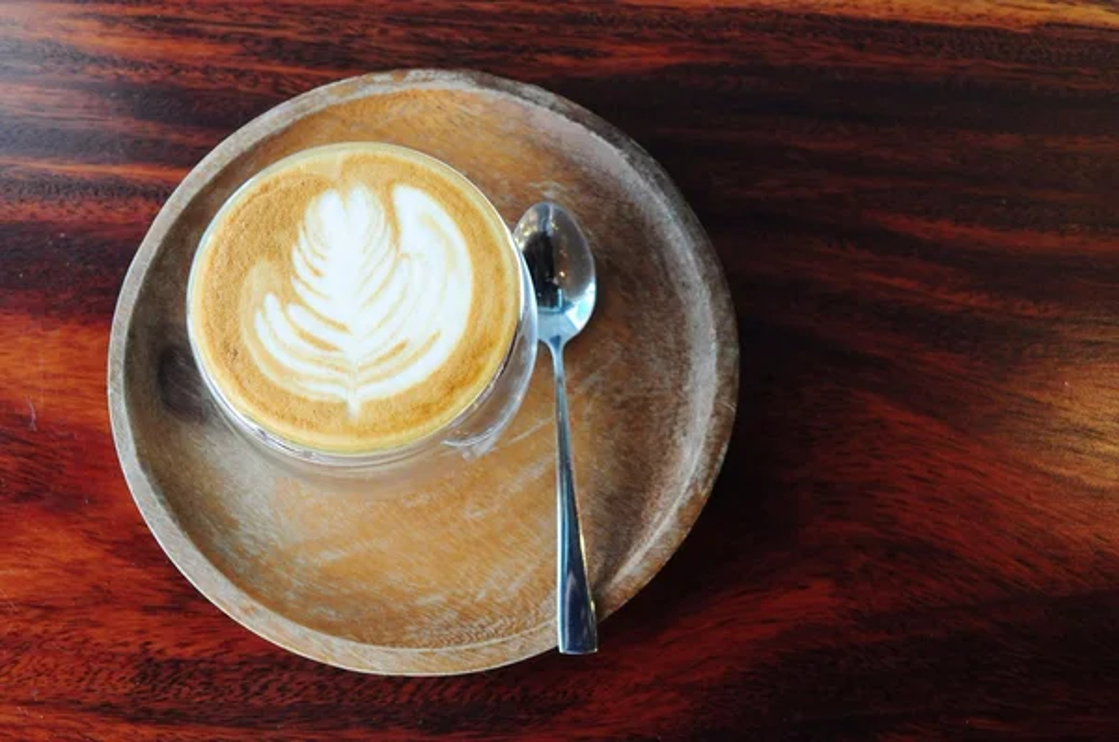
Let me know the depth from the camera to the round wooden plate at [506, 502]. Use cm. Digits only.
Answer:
43.1
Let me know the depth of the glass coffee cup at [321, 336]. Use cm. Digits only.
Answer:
40.1
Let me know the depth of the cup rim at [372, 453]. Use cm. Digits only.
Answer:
39.5
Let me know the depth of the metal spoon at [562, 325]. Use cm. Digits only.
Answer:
44.2
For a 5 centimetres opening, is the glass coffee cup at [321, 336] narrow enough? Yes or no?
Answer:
no
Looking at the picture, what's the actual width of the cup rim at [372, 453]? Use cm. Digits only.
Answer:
8.8
